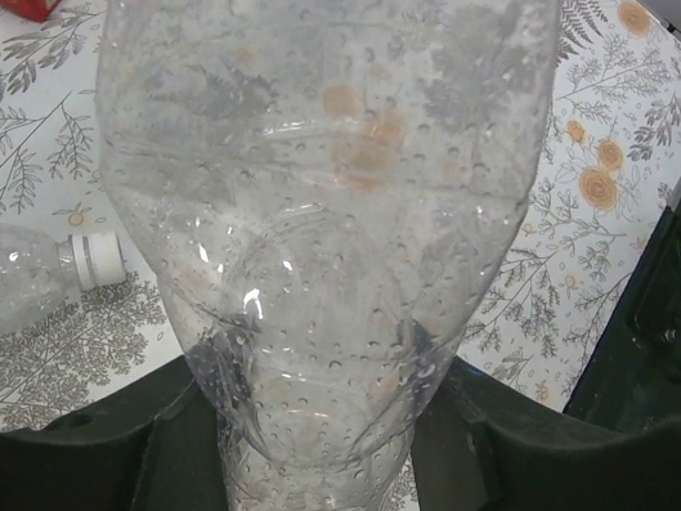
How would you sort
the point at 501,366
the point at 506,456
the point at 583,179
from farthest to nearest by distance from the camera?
1. the point at 583,179
2. the point at 501,366
3. the point at 506,456

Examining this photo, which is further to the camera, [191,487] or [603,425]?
[603,425]

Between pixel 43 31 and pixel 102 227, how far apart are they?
0.484 feet

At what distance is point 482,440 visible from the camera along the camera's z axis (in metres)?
0.068

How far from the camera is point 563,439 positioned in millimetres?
65

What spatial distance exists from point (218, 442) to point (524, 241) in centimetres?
35.3

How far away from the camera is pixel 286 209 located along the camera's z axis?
6.3 centimetres

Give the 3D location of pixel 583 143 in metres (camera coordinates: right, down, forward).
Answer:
(0.218, -0.100, 0.457)

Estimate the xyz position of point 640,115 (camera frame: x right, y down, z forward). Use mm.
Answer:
(288, -134, 489)

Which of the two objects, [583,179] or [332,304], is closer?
[332,304]

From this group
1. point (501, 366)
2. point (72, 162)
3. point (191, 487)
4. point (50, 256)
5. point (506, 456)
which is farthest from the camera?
point (501, 366)

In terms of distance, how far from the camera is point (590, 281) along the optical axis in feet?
1.363

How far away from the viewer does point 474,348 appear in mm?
368

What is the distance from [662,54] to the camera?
0.524m

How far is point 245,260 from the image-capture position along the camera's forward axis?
0.062m

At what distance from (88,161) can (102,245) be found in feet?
0.278

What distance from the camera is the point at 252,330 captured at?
0.062 m

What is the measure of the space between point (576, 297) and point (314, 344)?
39.6 centimetres

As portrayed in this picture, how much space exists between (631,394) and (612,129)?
0.240 meters

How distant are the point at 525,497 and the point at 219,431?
7.0 cm

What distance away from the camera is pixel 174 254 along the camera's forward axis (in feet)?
0.205

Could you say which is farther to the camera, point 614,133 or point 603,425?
point 614,133

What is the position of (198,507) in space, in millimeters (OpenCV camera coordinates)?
(-26, 46, 89)
